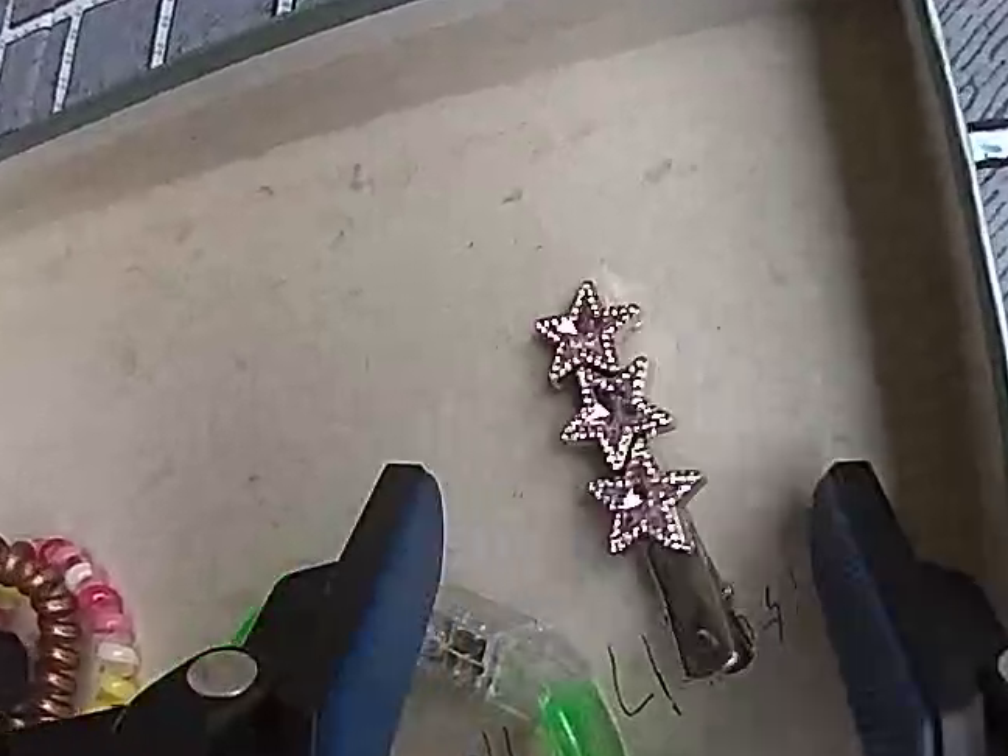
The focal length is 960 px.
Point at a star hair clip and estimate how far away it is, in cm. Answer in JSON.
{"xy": [616, 420], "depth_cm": 14.5}
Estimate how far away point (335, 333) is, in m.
0.171
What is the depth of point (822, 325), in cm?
14.0
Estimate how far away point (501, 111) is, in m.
0.171
